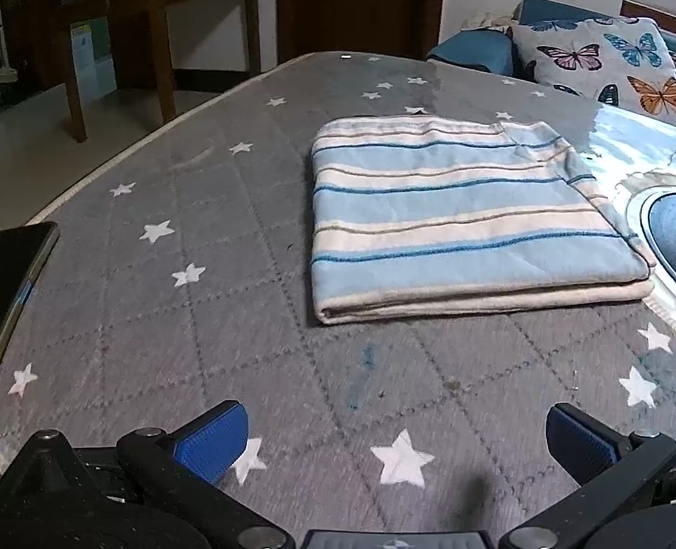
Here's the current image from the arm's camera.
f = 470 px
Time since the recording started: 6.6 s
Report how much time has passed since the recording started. 6.6 s
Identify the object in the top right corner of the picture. It is a white cushion or pillow with a colorful butterfly print.
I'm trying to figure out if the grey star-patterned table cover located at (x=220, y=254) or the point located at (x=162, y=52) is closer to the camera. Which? It looks like the grey star-patterned table cover is nearer.
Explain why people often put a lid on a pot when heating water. A lid keeps the heat in, so the water boils sooner.
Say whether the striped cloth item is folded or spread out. Folded
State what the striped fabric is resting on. The striped fabric is resting on a grey quilted surface with white stars.
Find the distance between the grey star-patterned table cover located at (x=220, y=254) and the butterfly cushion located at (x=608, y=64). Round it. Roughly 156cm in a straight line.
